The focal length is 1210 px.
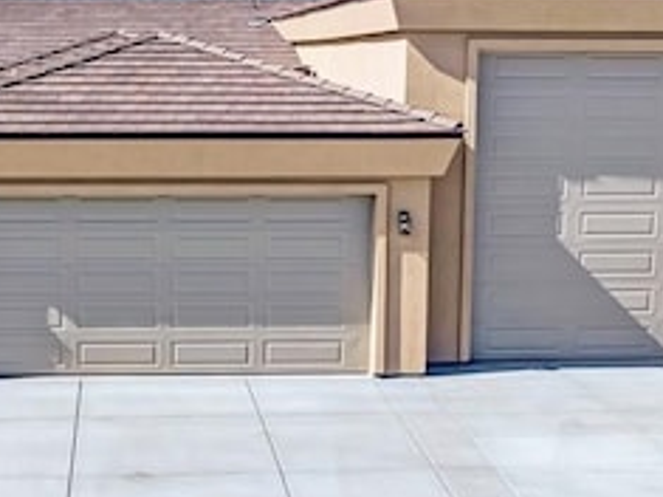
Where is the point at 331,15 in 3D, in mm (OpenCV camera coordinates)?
(-16, -3164, 16554)

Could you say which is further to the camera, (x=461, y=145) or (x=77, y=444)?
(x=461, y=145)

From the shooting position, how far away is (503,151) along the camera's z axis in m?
14.1

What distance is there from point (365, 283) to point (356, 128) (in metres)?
1.78

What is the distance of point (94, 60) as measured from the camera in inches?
538

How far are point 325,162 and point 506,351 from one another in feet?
10.7

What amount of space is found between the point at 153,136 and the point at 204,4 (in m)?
11.7

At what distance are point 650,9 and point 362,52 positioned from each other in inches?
136

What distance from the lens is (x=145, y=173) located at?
12779mm

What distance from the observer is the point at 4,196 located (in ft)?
41.7

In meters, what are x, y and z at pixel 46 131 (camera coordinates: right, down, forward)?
(-2.99, -1.23, 12.44)

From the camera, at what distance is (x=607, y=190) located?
14271 mm

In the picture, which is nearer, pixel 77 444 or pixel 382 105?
pixel 77 444

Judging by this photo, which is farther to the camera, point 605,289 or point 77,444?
point 605,289

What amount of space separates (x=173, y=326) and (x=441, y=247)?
3152 millimetres

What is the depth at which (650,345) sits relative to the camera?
14679 mm

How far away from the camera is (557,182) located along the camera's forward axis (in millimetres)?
14199

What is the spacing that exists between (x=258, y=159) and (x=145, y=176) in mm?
1219

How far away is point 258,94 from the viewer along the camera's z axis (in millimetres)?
13379

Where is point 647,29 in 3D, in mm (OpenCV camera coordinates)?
(3464, -2427, 13947)

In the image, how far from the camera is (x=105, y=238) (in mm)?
12975
